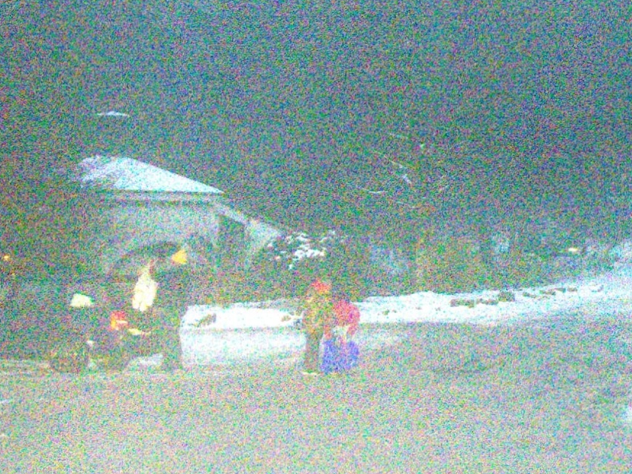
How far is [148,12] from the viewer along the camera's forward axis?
41.8m

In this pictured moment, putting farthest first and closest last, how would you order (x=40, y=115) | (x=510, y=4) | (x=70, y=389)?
(x=510, y=4) → (x=40, y=115) → (x=70, y=389)

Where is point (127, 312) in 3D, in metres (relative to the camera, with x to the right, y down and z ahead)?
(-2.72, 1.09, 36.35)

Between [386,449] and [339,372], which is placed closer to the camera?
[386,449]

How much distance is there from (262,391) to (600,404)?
4.37 m

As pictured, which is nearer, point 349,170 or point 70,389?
point 70,389

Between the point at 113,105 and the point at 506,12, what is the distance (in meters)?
22.8

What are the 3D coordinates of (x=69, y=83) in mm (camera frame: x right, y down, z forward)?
(-3997, -2478, 40791)

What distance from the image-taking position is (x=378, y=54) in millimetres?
65675

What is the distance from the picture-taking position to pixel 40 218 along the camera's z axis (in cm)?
4258

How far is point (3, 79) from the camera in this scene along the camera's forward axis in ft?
136

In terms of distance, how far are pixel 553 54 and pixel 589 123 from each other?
86.8 inches

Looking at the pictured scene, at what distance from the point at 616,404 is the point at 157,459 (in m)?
10.7

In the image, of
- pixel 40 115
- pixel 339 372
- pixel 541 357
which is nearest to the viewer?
pixel 339 372

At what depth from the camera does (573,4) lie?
218 ft

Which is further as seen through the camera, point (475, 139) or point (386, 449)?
point (475, 139)

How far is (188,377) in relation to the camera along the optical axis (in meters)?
34.8

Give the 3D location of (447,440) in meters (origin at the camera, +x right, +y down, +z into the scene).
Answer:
(1.20, 1.84, 22.93)

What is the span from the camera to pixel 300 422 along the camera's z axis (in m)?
25.6

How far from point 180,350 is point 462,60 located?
3362 centimetres

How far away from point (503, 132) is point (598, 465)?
49.3 m

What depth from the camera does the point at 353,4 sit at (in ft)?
224

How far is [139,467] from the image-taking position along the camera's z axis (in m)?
19.4
